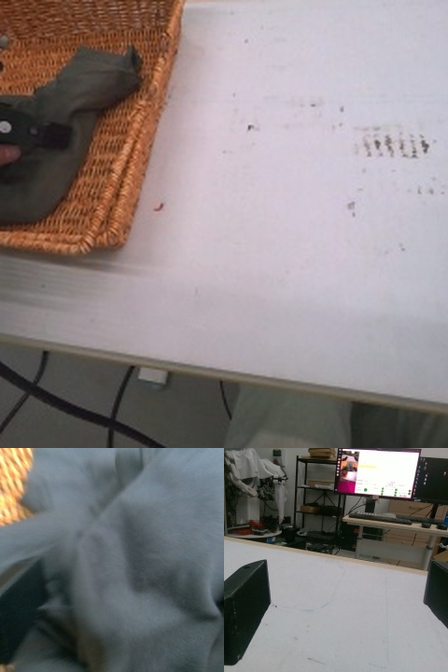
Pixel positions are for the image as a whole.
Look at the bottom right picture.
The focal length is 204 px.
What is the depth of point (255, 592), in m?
0.09
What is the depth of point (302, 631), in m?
0.20
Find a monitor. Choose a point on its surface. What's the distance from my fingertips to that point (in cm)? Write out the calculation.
Where the fingertips would meet: pixel (345, 571), depth ≈ 11.2 cm
Monitor: pixel (376, 471), depth ≈ 150.9 cm
Forward = object depth - fingertip depth = 150.9 - 11.2 = 139.7 cm
Right of the fingertips ≈ 34.4 cm
Down from the fingertips ≈ -66.1 cm
Total distance = sqrt(forward^2 + right^2 + down^2) = sqrt(139.7^2 + 34.4^2 + (-66.1)^2) = 158.3 cm
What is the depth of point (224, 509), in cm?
244.4
